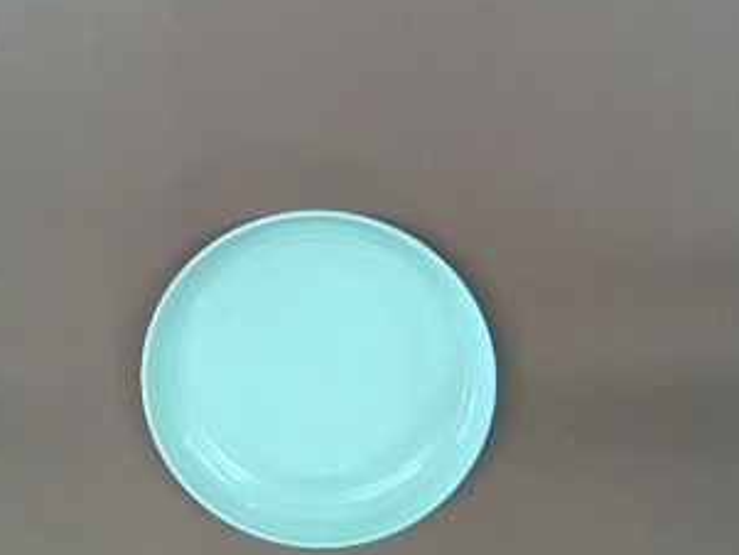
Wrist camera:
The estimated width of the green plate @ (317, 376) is 20.0 cm.
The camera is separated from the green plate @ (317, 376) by 54.9 cm.
